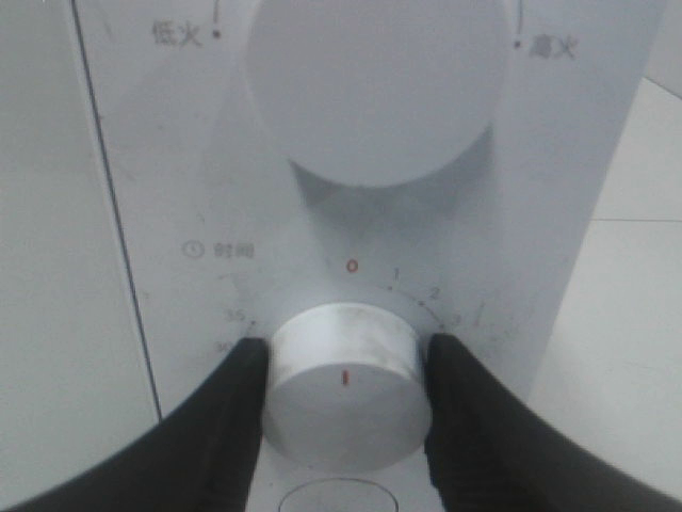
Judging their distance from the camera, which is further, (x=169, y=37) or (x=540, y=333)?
(x=540, y=333)

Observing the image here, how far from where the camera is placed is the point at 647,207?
433 mm

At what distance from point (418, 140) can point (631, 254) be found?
1.157ft

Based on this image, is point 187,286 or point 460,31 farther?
point 187,286

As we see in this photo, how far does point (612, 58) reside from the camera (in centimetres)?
9.0

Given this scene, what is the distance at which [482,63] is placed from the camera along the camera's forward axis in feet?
0.240

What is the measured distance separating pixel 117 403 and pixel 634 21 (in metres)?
0.135

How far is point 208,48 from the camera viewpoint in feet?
0.285

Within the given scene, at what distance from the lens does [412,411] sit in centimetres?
10.9

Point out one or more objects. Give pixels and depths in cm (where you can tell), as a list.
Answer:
- larger round power knob (373,86): 7.4 cm
- oval button (341,499)

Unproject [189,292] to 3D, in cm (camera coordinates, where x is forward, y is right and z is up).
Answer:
(11.4, -3.2, -1.2)

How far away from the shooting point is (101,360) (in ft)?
0.406

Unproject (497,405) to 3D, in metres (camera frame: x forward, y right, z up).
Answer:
(0.088, 0.026, -0.028)

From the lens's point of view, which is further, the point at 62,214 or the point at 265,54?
the point at 62,214

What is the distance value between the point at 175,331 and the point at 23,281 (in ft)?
0.105

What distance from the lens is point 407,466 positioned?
14.6cm

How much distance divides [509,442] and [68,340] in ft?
0.315

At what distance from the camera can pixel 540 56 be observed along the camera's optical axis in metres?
0.089
